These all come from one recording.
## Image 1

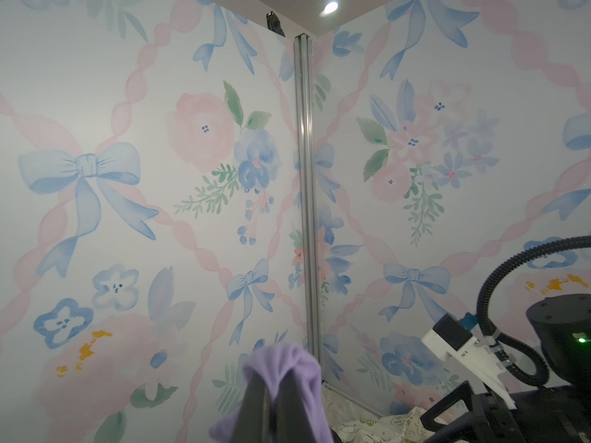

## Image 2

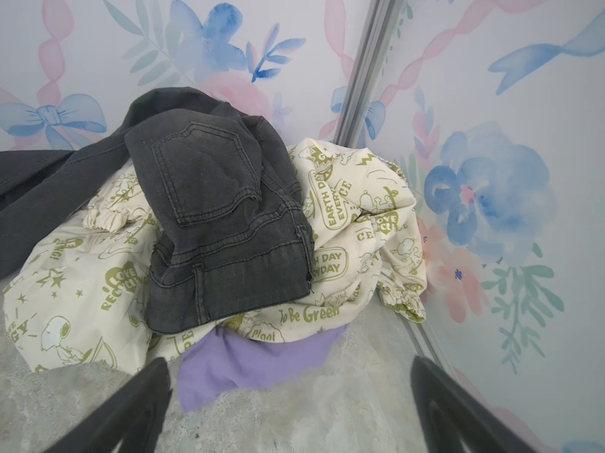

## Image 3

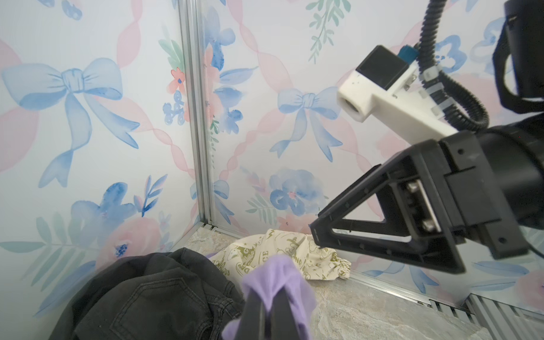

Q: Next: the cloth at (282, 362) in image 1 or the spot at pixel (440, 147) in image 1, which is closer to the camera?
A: Looking at the cloth at (282, 362) in image 1 and the spot at pixel (440, 147) in image 1, the camera sits closer to the cloth at (282, 362) in image 1.
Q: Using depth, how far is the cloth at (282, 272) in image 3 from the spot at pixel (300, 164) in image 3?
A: Going straight from the cloth at (282, 272) in image 3 to the spot at pixel (300, 164) in image 3 covers 16.8 inches.
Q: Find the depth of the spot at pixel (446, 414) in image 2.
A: The spot at pixel (446, 414) in image 2 has a depth from the camera of 3.0 inches.
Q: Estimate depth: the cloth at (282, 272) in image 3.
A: The range from the camera to the cloth at (282, 272) in image 3 is 3.6 inches.
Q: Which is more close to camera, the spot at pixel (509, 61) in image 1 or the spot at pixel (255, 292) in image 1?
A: Between the spot at pixel (509, 61) in image 1 and the spot at pixel (255, 292) in image 1, the lens is nearest to the spot at pixel (509, 61) in image 1.
